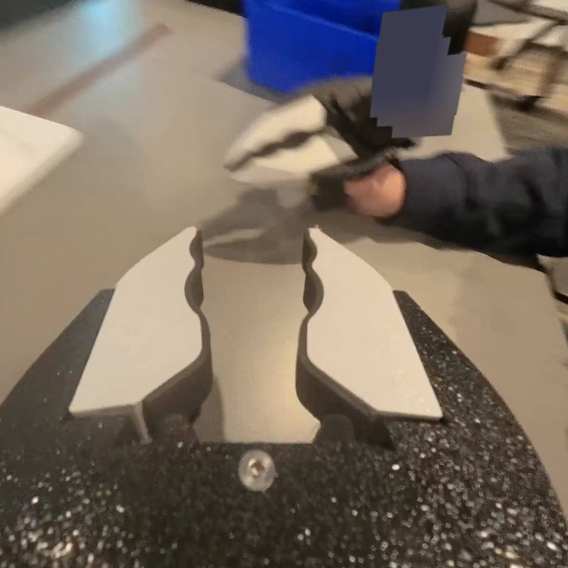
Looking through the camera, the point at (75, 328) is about 76 millimeters away.
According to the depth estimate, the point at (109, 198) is 285 millimeters from the camera.
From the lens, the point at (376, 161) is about 232 millimeters away.
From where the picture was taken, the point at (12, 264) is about 231 millimeters away.
